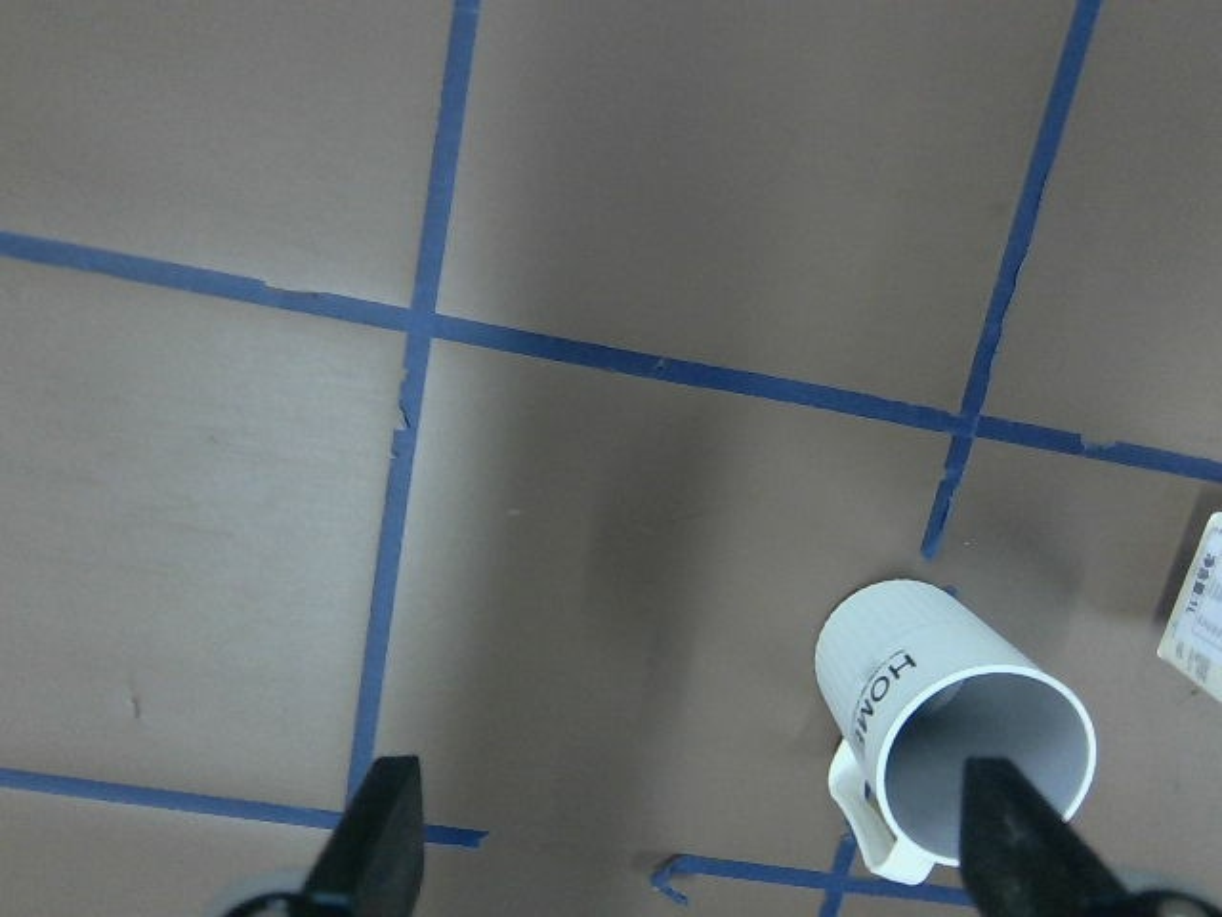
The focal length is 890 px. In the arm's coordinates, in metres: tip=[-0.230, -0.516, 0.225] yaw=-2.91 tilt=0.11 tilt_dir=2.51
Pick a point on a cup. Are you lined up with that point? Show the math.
Cup: pixel (927, 692)
Where the gripper would land: (611, 491)
Gap right in the picture ~ 0.107 m
Gap up in the picture ~ -0.057 m
Picture right, in the arm's axes = (cos(yaw), sin(yaw)) = (cos(-2.91), sin(-2.91)) = (-0.973, -0.230)
Picture up, in the arm's axes = (-sin(yaw), cos(yaw)) = (0.230, -0.973)
Move = gap right * picture right + gap up * picture up = 0.107 * (-0.973, -0.230) + (-0.057) * (0.230, -0.973) = (-0.117, 0.031) m
Target = tip + move = (-0.230, -0.516) + (-0.117, 0.031) = (-0.347, -0.485) m
Distance to move = sqrt((-0.117)**2 + 0.031**2) = 0.121 m
Lined up (within 0.02 m)? 0.121 >= 0.02, so no
